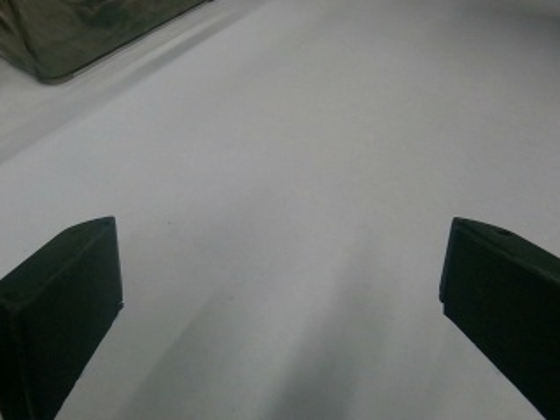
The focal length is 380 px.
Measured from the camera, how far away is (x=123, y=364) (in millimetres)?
115

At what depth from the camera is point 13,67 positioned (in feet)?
0.630

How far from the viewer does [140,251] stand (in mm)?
140

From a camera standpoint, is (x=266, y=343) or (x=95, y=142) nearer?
(x=266, y=343)

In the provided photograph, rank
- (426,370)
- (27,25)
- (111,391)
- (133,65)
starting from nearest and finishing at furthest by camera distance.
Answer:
(111,391)
(426,370)
(27,25)
(133,65)

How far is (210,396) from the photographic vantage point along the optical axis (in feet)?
0.374

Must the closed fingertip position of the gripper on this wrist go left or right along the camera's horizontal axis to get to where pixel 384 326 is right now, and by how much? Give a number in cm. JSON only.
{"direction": "right", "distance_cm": 3.7}

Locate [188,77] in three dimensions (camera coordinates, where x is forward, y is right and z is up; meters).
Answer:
(0.209, -0.052, 0.074)

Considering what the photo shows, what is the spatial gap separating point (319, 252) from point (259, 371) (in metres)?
0.052

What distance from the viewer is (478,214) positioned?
0.179 m

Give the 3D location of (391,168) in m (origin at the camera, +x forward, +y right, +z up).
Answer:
(0.189, 0.053, 0.020)

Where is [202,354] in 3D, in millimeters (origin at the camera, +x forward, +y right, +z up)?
(121, -25, -47)

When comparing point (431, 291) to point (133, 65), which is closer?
point (431, 291)

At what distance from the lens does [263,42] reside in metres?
0.243

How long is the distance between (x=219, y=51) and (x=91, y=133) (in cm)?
9.9

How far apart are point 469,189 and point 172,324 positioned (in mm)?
149

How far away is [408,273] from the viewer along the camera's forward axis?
153 mm

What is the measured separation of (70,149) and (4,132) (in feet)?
0.112

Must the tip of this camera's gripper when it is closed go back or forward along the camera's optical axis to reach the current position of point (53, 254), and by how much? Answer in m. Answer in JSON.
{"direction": "back", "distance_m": 0.044}

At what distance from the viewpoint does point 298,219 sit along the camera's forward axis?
16.1 centimetres

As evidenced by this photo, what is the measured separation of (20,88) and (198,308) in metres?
0.153

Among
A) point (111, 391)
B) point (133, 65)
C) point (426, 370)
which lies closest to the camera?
point (111, 391)

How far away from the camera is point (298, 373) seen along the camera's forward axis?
123mm

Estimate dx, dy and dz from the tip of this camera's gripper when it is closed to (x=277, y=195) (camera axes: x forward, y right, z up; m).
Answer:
(0.054, -0.001, 0.014)

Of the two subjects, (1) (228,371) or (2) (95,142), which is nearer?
(1) (228,371)

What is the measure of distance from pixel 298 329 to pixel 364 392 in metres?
0.028

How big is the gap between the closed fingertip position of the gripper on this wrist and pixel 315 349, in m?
0.044
